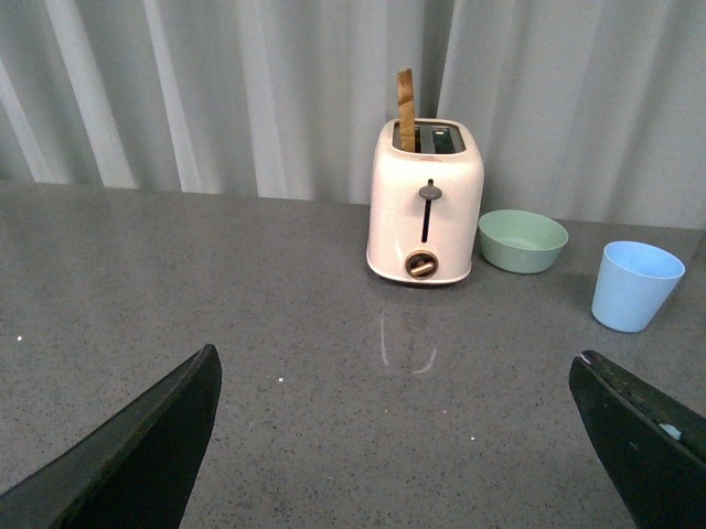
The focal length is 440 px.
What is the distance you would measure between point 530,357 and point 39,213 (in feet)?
2.65

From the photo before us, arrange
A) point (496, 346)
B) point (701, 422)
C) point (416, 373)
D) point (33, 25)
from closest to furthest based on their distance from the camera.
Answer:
point (701, 422) → point (416, 373) → point (496, 346) → point (33, 25)

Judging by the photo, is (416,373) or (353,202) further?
(353,202)

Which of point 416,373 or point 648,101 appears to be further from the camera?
point 648,101

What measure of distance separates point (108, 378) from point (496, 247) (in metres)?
0.48

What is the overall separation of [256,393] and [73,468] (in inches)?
14.07

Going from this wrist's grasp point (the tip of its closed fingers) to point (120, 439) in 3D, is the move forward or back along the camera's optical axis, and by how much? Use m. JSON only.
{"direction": "back", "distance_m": 0.033}

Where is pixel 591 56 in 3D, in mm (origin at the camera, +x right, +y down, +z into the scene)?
(328, -293, 597)

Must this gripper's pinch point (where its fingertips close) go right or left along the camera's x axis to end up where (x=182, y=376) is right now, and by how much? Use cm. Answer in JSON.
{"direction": "left", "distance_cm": 4.2}

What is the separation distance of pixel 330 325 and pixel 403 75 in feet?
1.02

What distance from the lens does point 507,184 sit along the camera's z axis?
0.72 meters

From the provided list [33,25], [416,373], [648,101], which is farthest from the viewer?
[33,25]

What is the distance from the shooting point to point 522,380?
42.6 cm

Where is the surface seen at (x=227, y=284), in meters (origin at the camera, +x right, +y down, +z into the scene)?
(-0.159, 0.018, 0.562)

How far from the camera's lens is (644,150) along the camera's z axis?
0.67 m

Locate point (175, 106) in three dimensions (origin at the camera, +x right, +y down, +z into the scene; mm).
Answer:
(-291, -271, 721)

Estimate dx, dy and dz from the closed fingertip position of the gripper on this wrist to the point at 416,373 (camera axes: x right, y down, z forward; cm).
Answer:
(5.4, 7.9, 33.1)

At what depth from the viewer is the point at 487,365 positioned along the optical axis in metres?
0.44

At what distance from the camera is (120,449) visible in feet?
0.22

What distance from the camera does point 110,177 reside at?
841mm

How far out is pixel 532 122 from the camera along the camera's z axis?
659 mm

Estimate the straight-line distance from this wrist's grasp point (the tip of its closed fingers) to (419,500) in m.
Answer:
0.27

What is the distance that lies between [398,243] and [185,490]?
0.45 m

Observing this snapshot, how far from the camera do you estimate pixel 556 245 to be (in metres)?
0.61

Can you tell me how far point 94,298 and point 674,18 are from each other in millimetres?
825

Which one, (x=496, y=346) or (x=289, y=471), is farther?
(x=496, y=346)

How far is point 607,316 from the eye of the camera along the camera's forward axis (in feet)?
1.62
